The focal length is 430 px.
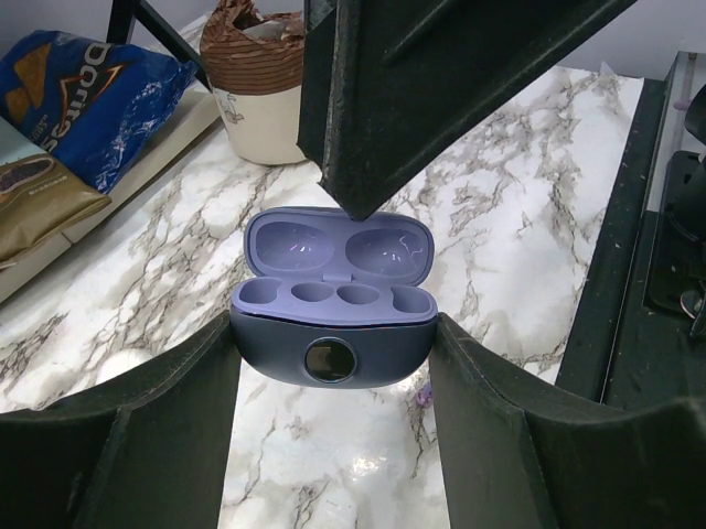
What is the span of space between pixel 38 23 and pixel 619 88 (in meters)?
0.732

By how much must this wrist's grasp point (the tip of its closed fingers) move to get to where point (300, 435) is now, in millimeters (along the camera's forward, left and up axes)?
(138, 31, -92)

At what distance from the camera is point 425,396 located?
288mm

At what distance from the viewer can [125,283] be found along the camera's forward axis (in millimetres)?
383

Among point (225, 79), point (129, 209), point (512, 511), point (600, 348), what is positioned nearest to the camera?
point (512, 511)

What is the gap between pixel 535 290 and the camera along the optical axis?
1.120 ft

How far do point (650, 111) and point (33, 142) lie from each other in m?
0.676

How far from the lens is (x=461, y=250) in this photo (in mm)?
373

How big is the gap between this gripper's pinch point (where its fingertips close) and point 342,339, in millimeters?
27

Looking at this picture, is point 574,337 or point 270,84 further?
point 270,84

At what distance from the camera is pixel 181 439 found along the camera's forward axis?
9.1cm

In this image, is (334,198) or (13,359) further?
(13,359)

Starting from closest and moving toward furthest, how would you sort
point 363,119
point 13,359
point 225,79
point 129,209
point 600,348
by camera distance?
point 363,119, point 600,348, point 13,359, point 225,79, point 129,209

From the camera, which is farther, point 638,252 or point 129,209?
point 129,209

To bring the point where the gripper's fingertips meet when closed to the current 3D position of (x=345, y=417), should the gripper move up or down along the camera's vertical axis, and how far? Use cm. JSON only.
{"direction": "down", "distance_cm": 8.1}

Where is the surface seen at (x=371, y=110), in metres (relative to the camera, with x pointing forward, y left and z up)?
(0.098, -0.003, 0.036)

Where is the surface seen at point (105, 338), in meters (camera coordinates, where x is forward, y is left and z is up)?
(0.348, 0.204, -0.056)

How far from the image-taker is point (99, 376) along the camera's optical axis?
0.991 ft

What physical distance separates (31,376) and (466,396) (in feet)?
1.205

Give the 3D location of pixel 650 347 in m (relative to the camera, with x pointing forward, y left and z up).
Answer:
(0.304, -0.209, -0.056)

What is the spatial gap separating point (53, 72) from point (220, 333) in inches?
20.63

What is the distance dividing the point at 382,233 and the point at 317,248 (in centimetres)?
2.2

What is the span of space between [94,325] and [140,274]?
5.7 centimetres

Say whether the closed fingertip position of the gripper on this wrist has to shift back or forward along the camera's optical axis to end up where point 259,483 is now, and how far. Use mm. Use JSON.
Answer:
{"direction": "forward", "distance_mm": 121}

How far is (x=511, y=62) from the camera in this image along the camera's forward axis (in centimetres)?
9.5

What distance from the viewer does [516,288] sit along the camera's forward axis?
0.345 m

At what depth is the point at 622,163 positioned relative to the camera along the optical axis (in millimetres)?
427
